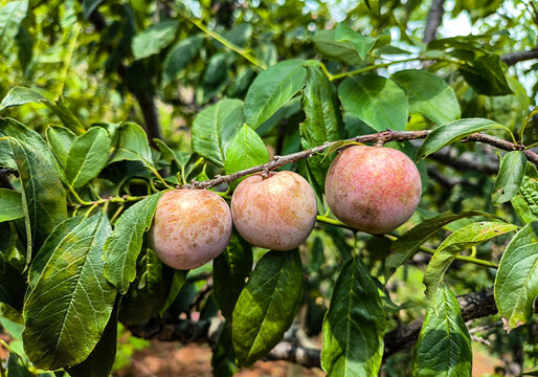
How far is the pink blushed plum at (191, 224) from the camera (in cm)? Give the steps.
Endpoints: (150, 230), (232, 229)
Actual size ≈ 4.2 cm
Apparent size = √((232 - 150)² + (230 - 229)²) = 82 px
Focal length ≈ 410 px
Distance from the camera = focal length × actual size / apparent size = 410 × 4.2 / 82 = 21.0 cm
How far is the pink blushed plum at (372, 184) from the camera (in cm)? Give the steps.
Endpoints: (324, 189), (421, 189)
Actual size ≈ 4.8 cm
Apparent size = 421 - 324 = 97 px
Distance from the camera = focal length × actual size / apparent size = 410 × 4.8 / 97 = 20.3 cm
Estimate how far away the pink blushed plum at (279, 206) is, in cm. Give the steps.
Endpoints: (230, 209), (317, 209)
Actual size ≈ 4.5 cm
Apparent size = 317 - 230 = 87 px
Distance from the camera = focal length × actual size / apparent size = 410 × 4.5 / 87 = 21.2 cm
